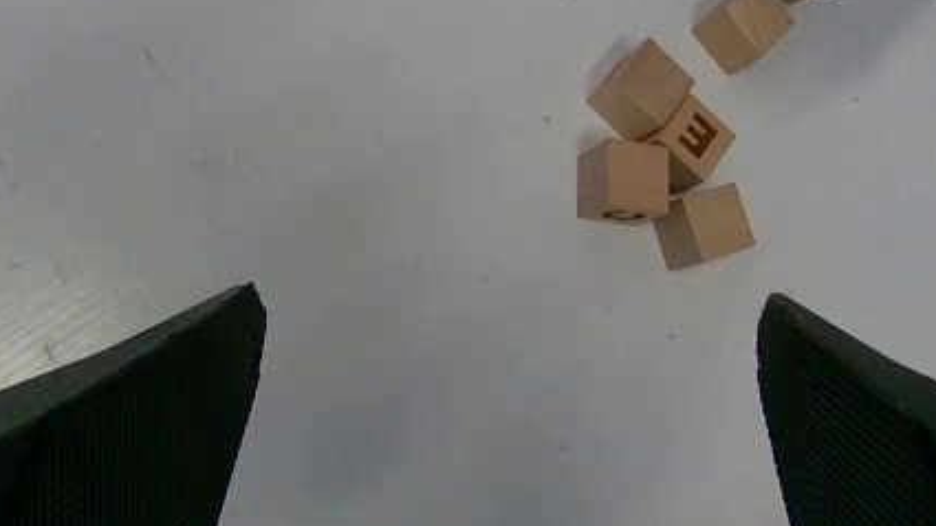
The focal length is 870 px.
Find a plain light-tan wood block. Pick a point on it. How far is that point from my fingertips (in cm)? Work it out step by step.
Where the fingertips would meet: pixel (504, 308), depth ≈ 14.9 cm
Plain light-tan wood block: pixel (637, 100), depth ≈ 37.4 cm
Forward = object depth - fingertip depth = 37.4 - 14.9 = 22.5 cm
Right of the fingertips ≈ 4.9 cm
Down from the fingertips ≈ -6.3 cm
Total distance = √(forward² + right² + down²) = √(22.5² + 4.9² + (-6.3)²) = 23.9 cm
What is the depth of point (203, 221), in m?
0.32
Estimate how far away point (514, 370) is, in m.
0.36
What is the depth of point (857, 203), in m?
0.45
